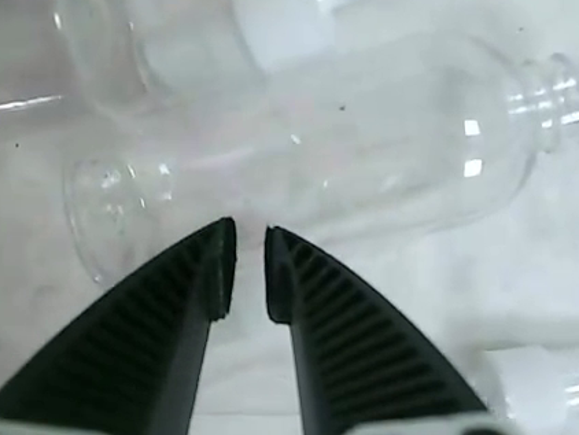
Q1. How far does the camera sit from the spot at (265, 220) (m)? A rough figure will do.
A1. 0.17

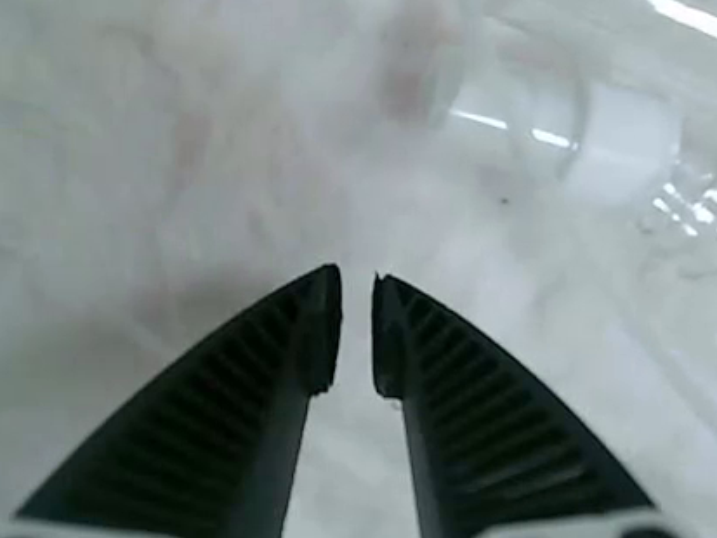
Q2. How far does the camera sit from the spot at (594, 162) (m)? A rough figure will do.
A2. 0.15

